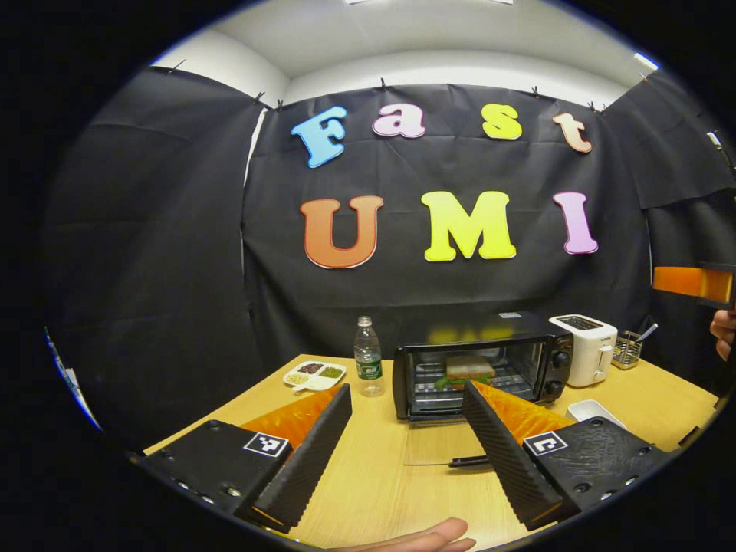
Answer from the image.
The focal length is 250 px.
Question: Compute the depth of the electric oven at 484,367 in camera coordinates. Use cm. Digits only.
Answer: 43.9

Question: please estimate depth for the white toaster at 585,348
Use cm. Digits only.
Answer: 33.4

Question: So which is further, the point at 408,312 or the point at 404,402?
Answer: point at 408,312

